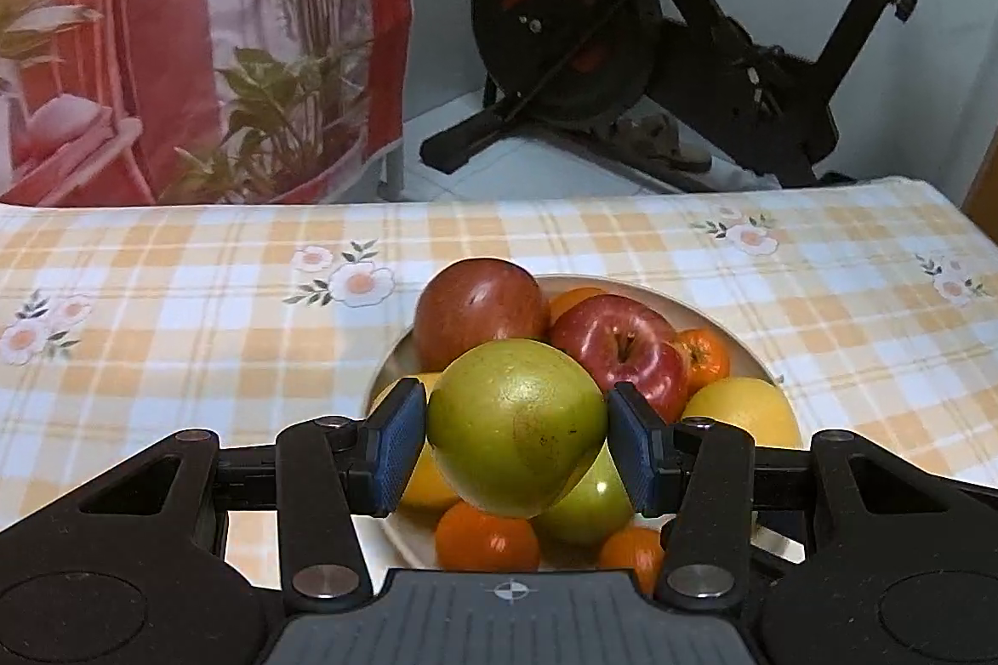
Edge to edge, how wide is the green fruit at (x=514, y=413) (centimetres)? 4.1 cm, roughly.
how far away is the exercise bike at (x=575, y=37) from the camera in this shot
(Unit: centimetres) That's 127.0 cm.
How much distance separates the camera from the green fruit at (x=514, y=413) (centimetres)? Around 13.5 cm.
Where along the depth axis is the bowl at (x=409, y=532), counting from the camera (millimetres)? Maybe 221 mm.
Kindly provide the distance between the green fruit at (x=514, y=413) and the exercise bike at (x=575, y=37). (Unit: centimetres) roughly 123.3 cm
